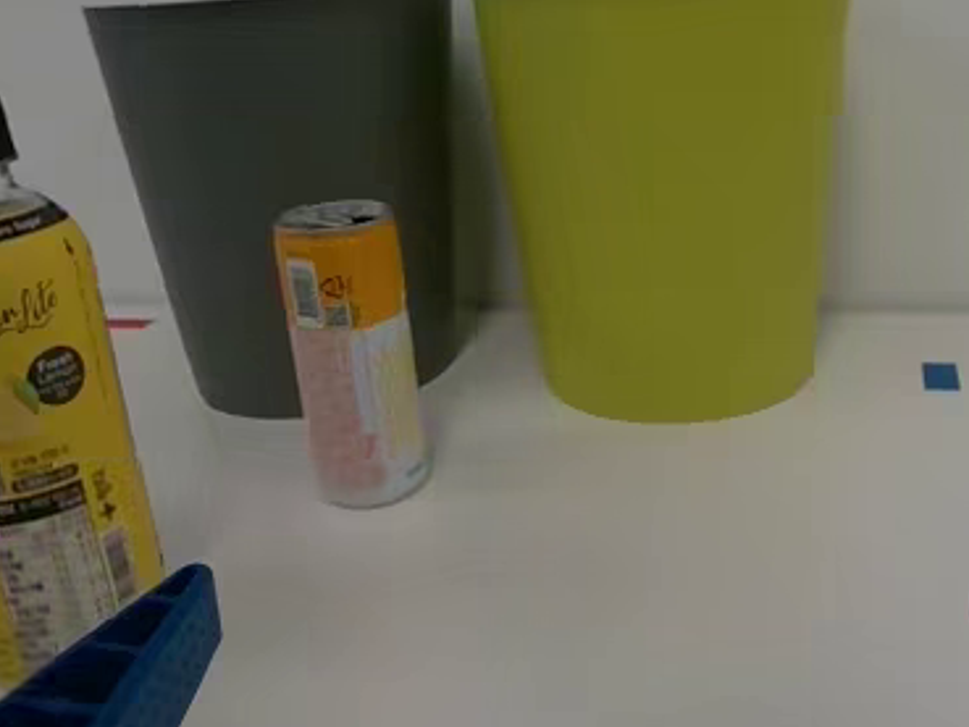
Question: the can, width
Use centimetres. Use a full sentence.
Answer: The can is approximately 5.1 centimetres in width.

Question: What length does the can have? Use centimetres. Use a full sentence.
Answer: Lengthwise, the can comes in at around 14.0 centimetres.

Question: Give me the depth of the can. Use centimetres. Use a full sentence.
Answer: The can lies at roughly 44.7 centimetres from the camera.

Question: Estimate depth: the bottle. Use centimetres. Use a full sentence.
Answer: The camera sees the bottle at a depth of 34.0 centimetres.

